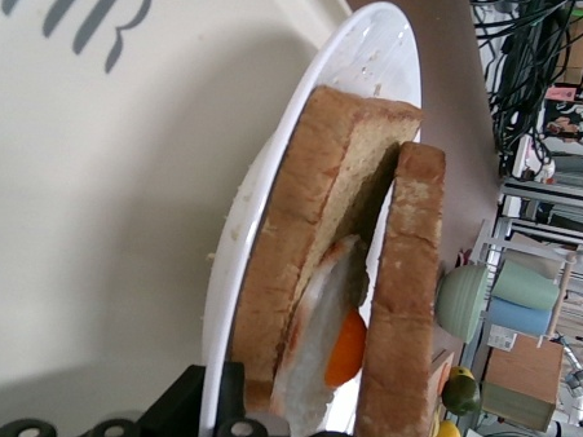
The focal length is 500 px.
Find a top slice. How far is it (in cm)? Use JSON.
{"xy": [403, 300], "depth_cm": 17.6}
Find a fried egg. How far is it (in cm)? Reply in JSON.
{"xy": [341, 349], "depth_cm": 19.0}
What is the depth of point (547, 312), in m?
0.988
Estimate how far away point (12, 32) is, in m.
0.115
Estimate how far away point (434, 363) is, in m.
0.880
